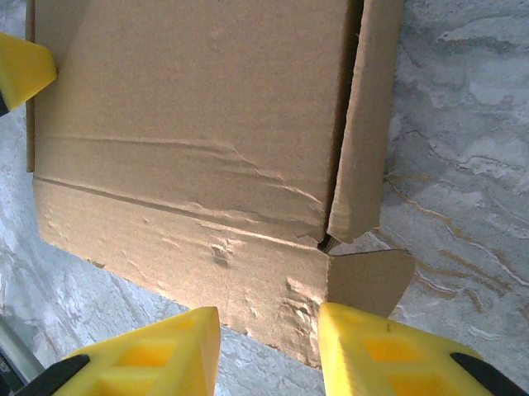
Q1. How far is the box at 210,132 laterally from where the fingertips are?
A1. 20 mm to the left, approximately.

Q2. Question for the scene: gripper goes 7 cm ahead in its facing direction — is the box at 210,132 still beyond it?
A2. Nope

